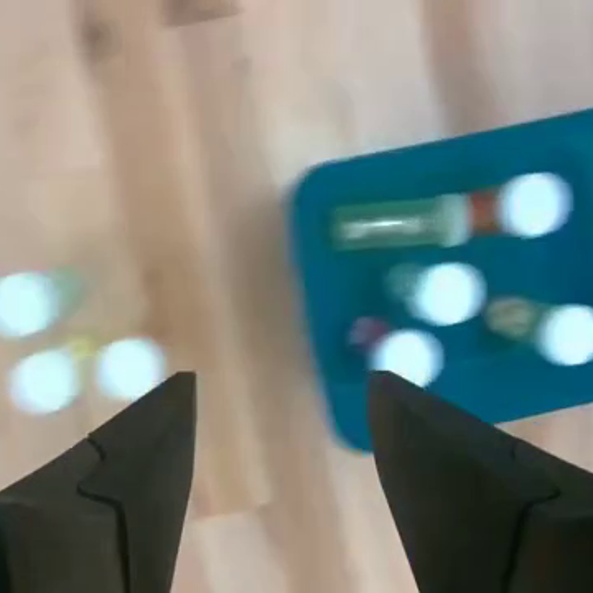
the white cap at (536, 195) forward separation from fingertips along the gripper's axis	132 millimeters.
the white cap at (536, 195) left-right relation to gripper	Right.
